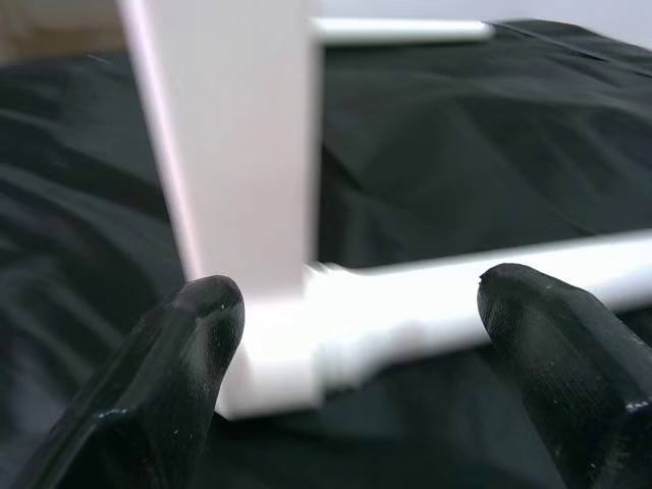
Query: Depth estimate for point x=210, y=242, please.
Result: The depth is 11.0 centimetres.
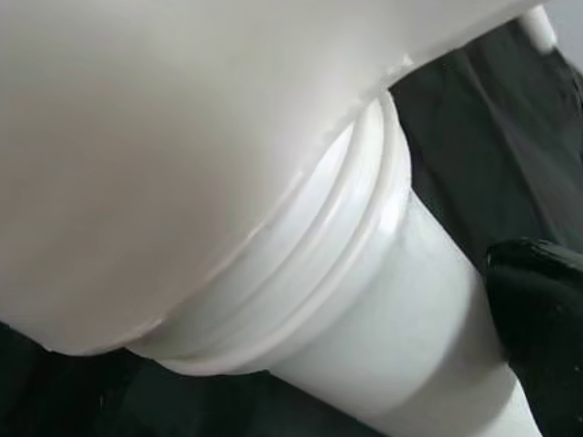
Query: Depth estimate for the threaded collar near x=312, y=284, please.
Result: The depth is 5.9 centimetres.
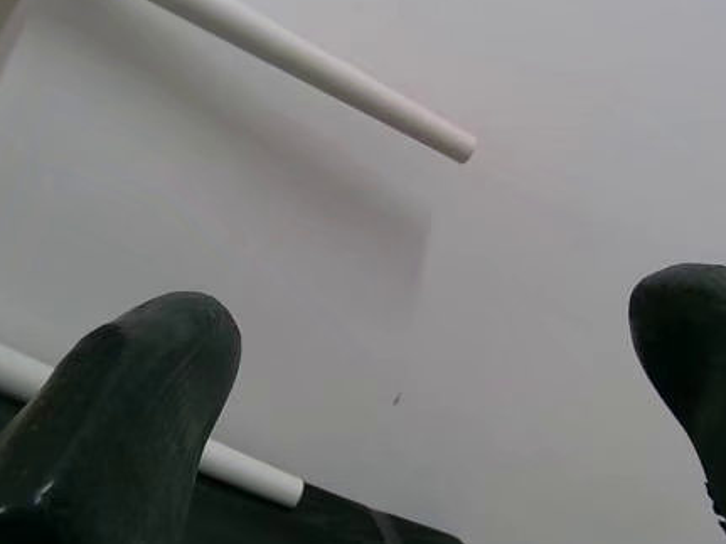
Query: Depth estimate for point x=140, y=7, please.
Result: The depth is 49.9 centimetres.
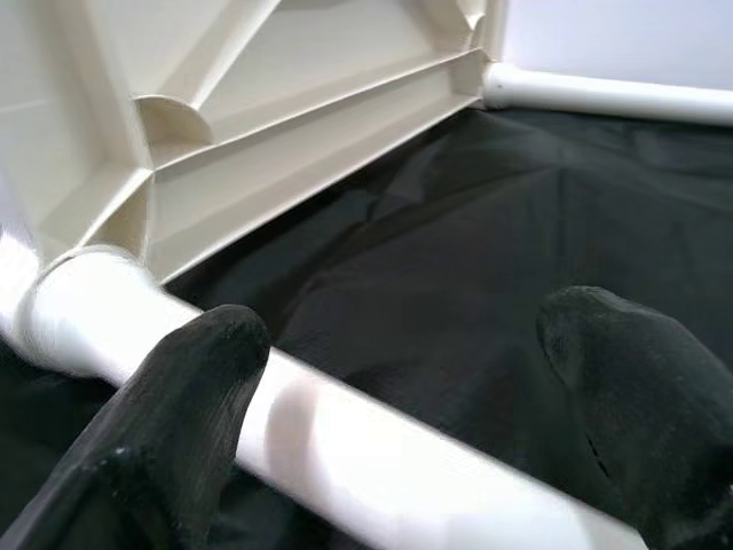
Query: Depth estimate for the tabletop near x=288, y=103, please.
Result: The depth is 28.2 centimetres.
